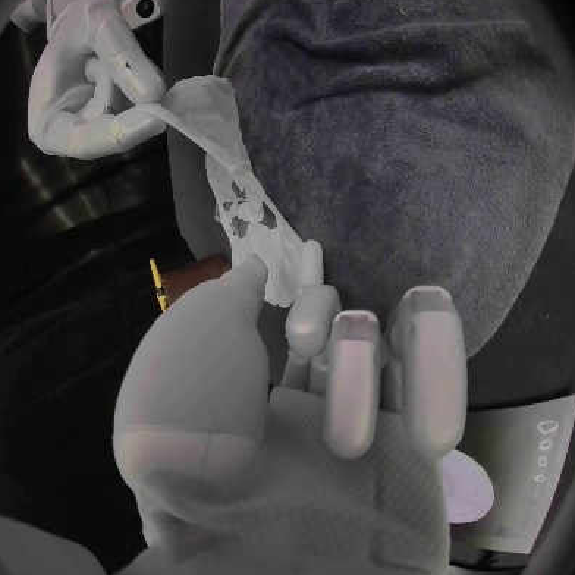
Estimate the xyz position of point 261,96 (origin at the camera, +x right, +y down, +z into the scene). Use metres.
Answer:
(-0.020, -0.141, 0.150)

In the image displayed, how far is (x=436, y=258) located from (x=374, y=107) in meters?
0.076

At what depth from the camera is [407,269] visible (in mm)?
107

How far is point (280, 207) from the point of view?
0.576 feet

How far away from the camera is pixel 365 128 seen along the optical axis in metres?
0.100

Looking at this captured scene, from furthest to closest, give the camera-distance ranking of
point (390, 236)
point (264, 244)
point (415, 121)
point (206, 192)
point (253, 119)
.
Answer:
point (206, 192), point (264, 244), point (253, 119), point (390, 236), point (415, 121)

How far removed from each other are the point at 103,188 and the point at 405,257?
3.822 feet

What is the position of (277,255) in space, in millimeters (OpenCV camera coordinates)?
(-10, -25, 199)

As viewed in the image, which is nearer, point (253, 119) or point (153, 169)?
point (253, 119)

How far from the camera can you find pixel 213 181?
25.4cm

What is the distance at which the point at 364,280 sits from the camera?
133 mm

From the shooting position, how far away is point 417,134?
0.080m

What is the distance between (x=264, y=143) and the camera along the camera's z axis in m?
0.166

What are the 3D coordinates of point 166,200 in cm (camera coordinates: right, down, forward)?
(-63.8, -38.3, 90.0)

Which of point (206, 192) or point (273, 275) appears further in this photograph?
point (206, 192)

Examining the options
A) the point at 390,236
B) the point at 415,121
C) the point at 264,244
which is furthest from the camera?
the point at 264,244

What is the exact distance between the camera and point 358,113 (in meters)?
0.100

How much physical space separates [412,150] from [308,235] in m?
0.093

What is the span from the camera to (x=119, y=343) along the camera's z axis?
2.156ft

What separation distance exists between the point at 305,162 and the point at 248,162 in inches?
3.04

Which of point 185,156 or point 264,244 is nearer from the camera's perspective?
point 264,244

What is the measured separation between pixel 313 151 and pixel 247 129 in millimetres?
90

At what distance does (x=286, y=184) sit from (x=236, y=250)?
0.126m
